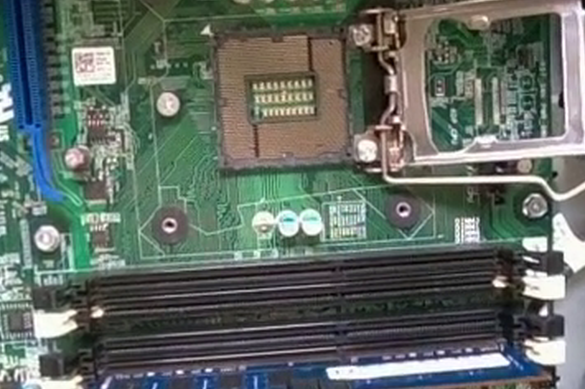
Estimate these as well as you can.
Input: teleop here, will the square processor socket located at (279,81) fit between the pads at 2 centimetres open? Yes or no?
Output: No
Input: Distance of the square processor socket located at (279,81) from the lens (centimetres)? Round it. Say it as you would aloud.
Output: Twenty centimetres
